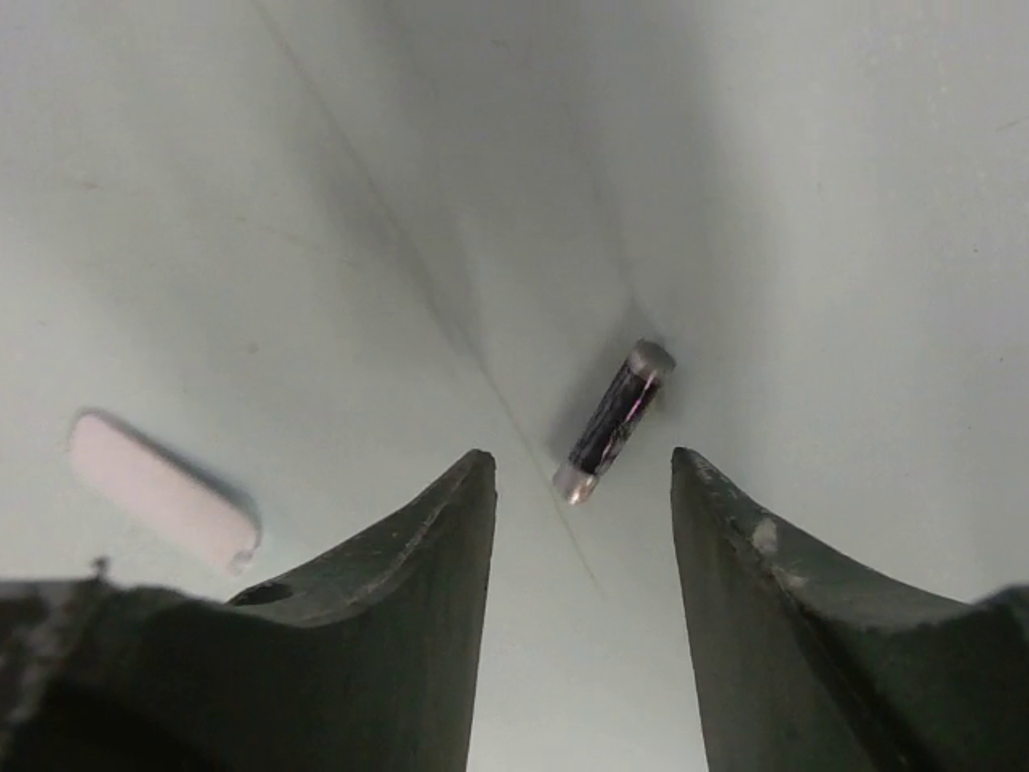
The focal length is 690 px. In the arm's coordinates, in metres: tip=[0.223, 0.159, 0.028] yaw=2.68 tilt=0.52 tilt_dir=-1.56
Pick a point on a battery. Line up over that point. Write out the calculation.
Battery: pixel (648, 362)
Going straight down, the gripper lands at: (593, 447)
Gap right in the image ~ 0.012 m
Gap up in the image ~ 0.021 m
Image right, in the arm's axes = (cos(yaw), sin(yaw)) = (cos(2.68), sin(2.68)) = (-0.895, 0.445)
Image up, in the arm's axes = (-sin(yaw), cos(yaw)) = (-0.445, -0.895)
Move = gap right * image right + gap up * image up = 0.012 * (-0.895, 0.445) + 0.021 * (-0.445, -0.895) = (-0.020, -0.013) m
Target = tip + move = (0.223, 0.159) + (-0.020, -0.013) = (0.203, 0.146) m
Length of the move = sqrt((-0.020)**2 + (-0.013)**2) = 0.024 m
Lined up before moving (within 0.02 m)? 0.024 >= 0.02, so no
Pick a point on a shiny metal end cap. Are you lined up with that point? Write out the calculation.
Shiny metal end cap: pixel (573, 483)
Going straight down, the gripper lands at: (593, 447)
Gap right in the image ~ -0.005 m
Gap up in the image ~ -0.012 m
Image right, in the arm's axes = (cos(yaw), sin(yaw)) = (cos(2.68), sin(2.68)) = (-0.895, 0.445)
Image up, in the arm's axes = (-sin(yaw), cos(yaw)) = (-0.445, -0.895)
Move = gap right * image right + gap up * image up = -0.005 * (-0.895, 0.445) + (-0.012) * (-0.445, -0.895) = (0.010, 0.009) m
Target = tip + move = (0.223, 0.159) + (0.010, 0.009) = (0.233, 0.168) m
Length of the move = sqrt(0.010**2 + 0.009**2) = 0.013 m
Lined up (within 0.02 m)? 0.013 < 0.02, so yes
